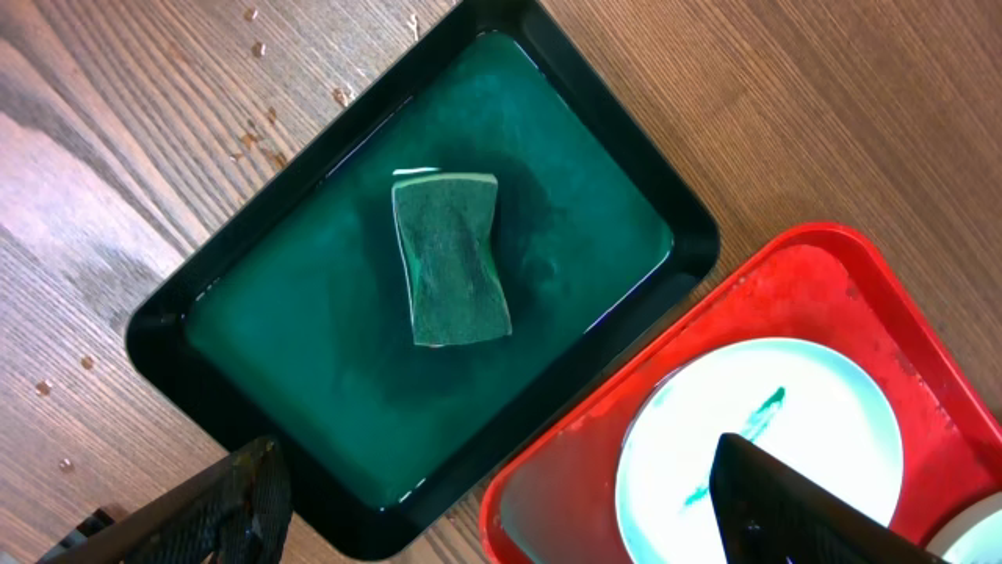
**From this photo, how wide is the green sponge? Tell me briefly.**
The green sponge: about 4.6 centimetres.

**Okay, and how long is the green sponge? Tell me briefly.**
Looks like 8.8 centimetres.

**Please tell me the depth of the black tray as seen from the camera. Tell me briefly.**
It's 29.8 centimetres away.

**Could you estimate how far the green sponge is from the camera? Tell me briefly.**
The camera is 25.8 centimetres from the green sponge.

